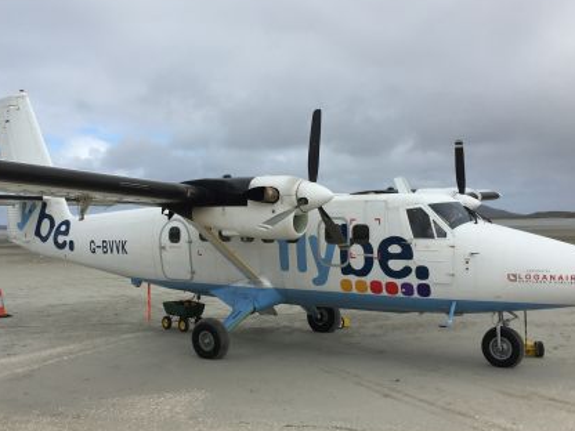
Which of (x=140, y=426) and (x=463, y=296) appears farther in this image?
(x=463, y=296)

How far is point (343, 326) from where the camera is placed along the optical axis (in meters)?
12.2

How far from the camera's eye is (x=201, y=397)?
7.33 meters

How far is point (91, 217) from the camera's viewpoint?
524 inches

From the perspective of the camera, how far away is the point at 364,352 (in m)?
9.94

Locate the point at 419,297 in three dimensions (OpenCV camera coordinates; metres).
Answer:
(2.03, 1.28, 9.07)

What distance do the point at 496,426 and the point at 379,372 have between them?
2.50 meters

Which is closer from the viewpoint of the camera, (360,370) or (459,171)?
(360,370)

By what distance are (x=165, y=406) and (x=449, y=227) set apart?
4.98 meters

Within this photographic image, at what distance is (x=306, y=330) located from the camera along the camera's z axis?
12006 mm

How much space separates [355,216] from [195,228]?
314 centimetres

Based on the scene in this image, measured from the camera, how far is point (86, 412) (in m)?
6.74

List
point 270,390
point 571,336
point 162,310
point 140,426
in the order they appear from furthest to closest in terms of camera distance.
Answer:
point 162,310 → point 571,336 → point 270,390 → point 140,426

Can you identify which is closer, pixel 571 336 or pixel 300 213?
pixel 300 213

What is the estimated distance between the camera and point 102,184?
8.44 metres

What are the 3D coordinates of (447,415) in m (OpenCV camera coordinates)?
(1.81, 2.28, 6.63)

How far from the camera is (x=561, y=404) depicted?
23.1 ft

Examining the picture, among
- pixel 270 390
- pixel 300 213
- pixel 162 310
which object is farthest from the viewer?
pixel 162 310

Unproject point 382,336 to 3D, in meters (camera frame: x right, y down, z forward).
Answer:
(1.83, 2.37, 11.34)

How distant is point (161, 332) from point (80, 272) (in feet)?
51.1

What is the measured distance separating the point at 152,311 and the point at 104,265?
226cm

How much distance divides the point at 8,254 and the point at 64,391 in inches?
1351

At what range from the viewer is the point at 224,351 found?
30.7ft
